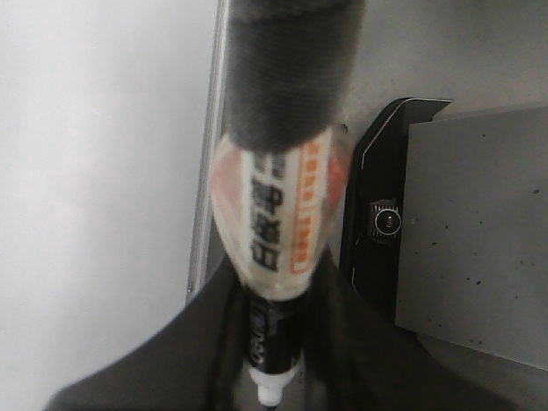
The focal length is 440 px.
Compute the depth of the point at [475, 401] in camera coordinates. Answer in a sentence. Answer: The z-distance from the camera to the point at [475, 401] is 62 millimetres.
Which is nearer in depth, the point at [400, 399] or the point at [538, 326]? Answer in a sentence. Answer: Between the point at [400, 399] and the point at [538, 326], the one closer to the camera is the point at [400, 399].
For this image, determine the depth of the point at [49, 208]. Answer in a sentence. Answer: From where the picture was taken, the point at [49, 208] is about 255 millimetres away.
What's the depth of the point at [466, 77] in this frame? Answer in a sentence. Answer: The point at [466, 77] has a depth from the camera of 998 millimetres.
